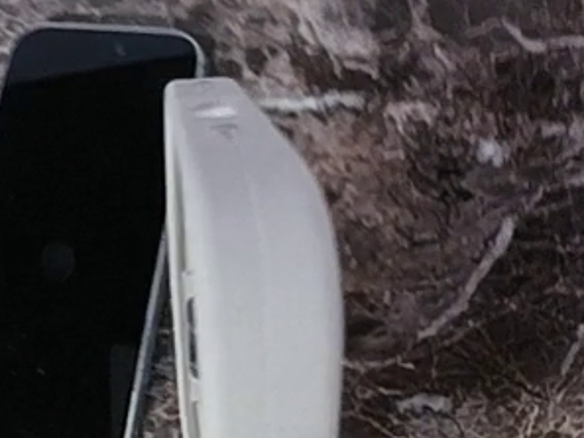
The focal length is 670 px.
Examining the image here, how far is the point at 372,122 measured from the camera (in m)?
0.191

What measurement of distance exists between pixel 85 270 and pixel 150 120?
0.048 metres

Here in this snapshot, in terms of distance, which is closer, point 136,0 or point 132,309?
point 132,309

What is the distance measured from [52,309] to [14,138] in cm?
5.6

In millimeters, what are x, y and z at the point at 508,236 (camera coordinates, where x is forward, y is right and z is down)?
(180, 60, 5)

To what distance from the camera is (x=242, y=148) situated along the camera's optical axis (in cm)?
6.2

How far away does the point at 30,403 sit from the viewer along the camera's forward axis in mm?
190

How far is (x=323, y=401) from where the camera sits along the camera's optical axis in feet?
0.177

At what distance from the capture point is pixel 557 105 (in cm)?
18.3

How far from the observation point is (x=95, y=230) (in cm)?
19.4

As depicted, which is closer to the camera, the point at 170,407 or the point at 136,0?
the point at 170,407

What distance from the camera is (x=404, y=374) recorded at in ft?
0.591

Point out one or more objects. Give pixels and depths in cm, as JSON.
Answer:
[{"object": "white case", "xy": [248, 356], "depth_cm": 5.2}]

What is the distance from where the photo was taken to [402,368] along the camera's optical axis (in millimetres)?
180

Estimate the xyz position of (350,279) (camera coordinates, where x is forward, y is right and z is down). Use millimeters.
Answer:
(186, 16, 17)

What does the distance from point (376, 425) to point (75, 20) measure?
0.161 m

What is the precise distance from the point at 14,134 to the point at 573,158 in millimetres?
170
